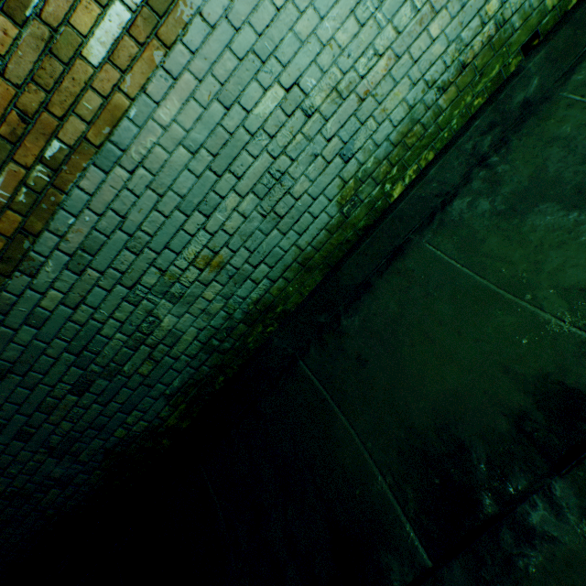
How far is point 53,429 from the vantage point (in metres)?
2.21

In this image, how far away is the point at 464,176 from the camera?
210 cm

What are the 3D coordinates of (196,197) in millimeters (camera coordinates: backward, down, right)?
(-1808, -590, -596)

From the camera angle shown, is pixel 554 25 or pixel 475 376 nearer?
pixel 475 376

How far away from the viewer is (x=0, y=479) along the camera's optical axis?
227cm

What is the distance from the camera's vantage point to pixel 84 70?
1429 mm

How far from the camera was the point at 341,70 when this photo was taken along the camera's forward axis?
173cm

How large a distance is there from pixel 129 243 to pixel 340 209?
55.2 inches

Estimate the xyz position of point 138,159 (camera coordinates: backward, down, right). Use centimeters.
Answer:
(-165, -75, -87)

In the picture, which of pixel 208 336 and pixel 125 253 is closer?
pixel 125 253

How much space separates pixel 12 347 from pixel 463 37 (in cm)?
347

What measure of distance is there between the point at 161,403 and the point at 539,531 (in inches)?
94.0

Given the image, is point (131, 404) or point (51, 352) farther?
point (131, 404)

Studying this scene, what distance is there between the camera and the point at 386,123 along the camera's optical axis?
1921mm

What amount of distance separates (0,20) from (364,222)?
2124 millimetres

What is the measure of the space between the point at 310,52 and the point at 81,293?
2.00 metres

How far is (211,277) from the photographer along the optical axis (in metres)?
2.04

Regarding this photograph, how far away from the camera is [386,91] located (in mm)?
1841

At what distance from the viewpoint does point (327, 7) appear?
1589mm

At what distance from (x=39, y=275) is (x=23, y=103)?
0.91 metres

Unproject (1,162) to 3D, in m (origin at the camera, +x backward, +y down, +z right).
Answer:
(-1.49, -0.66, -1.48)
